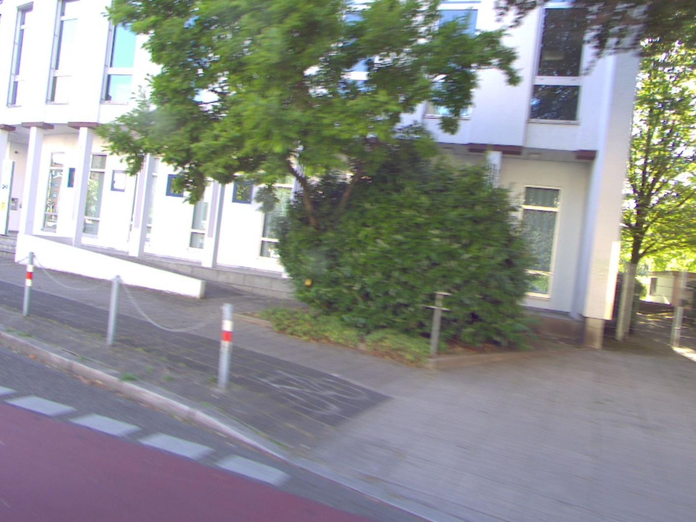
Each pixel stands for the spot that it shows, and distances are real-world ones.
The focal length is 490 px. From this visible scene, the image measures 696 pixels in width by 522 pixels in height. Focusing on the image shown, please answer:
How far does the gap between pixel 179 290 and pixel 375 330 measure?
5.56 meters

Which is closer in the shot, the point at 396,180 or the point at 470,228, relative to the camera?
the point at 470,228

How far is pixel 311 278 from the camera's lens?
27.1 feet

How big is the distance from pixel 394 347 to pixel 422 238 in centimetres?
161

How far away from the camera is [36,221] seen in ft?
60.5

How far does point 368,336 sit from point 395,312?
57 cm

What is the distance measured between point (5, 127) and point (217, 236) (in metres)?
9.50

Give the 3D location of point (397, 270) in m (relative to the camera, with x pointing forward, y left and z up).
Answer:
(7.23, -0.74, -0.14)

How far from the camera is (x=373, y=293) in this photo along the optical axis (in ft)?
24.0

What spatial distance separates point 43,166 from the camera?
60.4ft

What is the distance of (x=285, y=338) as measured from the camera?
795cm

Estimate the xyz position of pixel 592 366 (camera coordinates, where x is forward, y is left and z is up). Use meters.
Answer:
(7.81, -4.02, -1.67)

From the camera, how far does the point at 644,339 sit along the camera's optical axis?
11.2 m

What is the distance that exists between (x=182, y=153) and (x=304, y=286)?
2.86m

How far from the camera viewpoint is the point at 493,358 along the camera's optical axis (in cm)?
761

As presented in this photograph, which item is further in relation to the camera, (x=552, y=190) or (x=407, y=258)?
(x=552, y=190)

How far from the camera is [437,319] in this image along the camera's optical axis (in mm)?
7120

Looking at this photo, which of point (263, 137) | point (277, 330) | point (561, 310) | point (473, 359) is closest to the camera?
point (263, 137)

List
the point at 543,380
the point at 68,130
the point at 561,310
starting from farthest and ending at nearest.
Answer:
the point at 68,130 → the point at 561,310 → the point at 543,380

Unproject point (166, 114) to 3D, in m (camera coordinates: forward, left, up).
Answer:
(8.23, 2.97, 2.32)

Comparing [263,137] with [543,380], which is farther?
[543,380]

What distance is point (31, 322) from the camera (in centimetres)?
711

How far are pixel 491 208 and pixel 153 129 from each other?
17.2 ft
